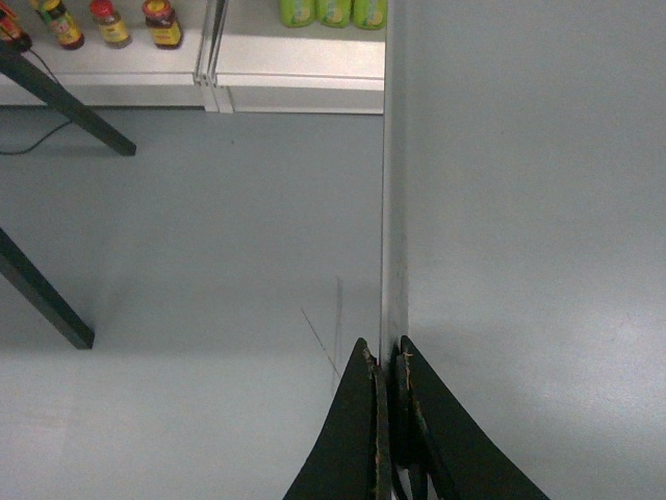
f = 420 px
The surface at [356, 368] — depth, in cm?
8.2 cm.
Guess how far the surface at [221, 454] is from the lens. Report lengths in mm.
863 mm.
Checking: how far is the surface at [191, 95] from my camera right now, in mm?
1162 mm.
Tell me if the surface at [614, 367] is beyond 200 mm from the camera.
No.
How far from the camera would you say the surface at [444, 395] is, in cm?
7.6 cm.
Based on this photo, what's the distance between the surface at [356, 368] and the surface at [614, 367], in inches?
2.8 in.
